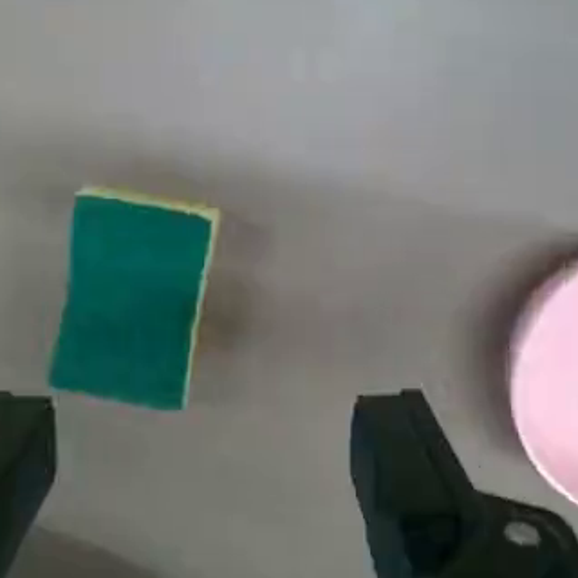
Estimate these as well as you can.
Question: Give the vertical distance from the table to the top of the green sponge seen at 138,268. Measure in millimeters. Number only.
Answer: 26

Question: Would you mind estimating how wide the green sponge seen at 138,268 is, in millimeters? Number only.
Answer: 65

